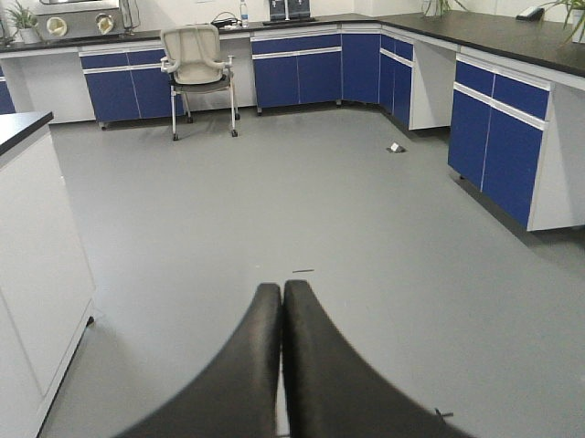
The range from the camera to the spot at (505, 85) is 188 centimetres.
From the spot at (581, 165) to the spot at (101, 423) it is 187 centimetres.
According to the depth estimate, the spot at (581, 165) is 174 centimetres from the camera.
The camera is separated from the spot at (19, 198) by 121 centimetres.
